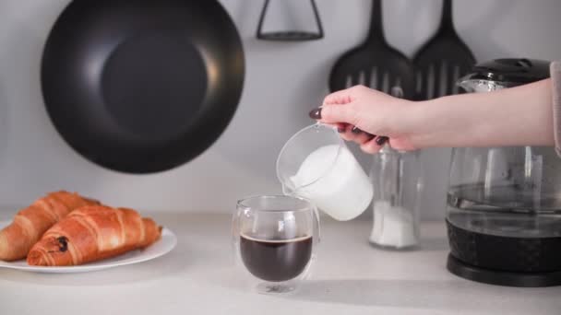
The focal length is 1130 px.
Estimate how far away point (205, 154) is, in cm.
150.7
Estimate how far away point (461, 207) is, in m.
1.272
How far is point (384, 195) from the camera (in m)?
1.390
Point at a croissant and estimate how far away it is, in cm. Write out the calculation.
Location: (93, 237)
Endpoints: (29, 250), (155, 223)
Size in pixels = √((155 − 29)² + (250 − 223)²) = 129 px
True size ≈ 14.0 cm
Depth = focal length × true size / size in pixels = 1130 × 14.0 / 129 = 122.6 cm
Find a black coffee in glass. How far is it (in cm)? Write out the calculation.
Location: (276, 257)
Endpoints: (241, 255), (310, 257)
Size in pixels = √((310 − 241)² + (257 − 255)²) = 69 px
True size ≈ 7.1 cm
Depth = focal length × true size / size in pixels = 1130 × 7.1 / 69 = 116.3 cm
